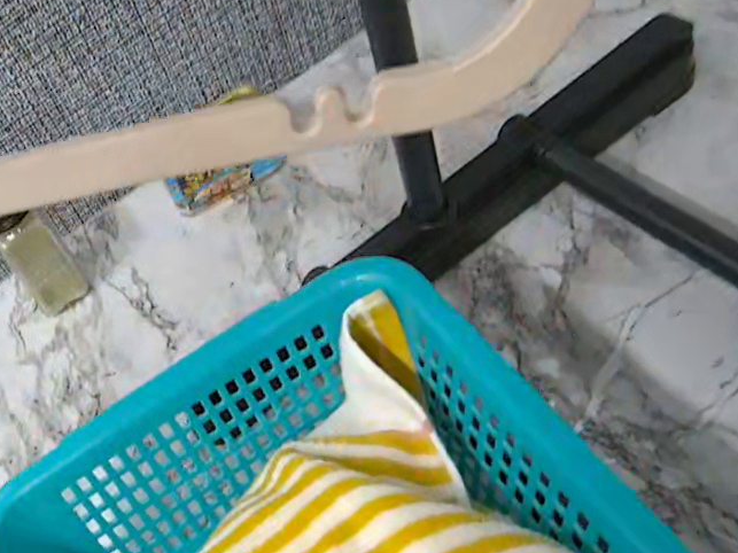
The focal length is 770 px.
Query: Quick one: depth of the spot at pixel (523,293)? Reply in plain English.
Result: About 52.1 cm from the camera.
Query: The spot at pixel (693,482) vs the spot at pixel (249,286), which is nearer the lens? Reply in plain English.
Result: The spot at pixel (693,482) is closest.
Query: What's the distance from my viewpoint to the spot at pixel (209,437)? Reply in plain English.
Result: It's about 41.4 cm away.
